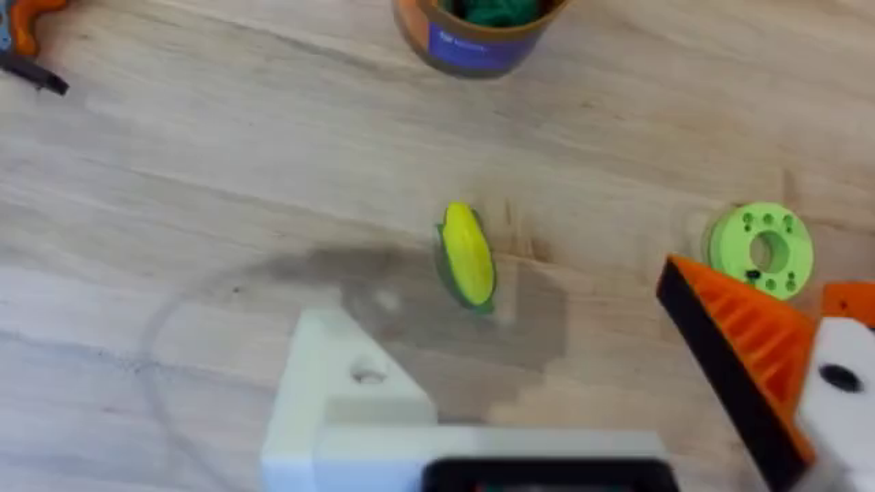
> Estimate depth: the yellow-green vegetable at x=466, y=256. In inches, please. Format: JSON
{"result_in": 15.4}
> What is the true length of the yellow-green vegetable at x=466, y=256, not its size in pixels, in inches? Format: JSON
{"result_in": 3.6}
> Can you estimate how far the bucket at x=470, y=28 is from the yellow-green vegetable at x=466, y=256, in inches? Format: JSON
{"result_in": 6.5}
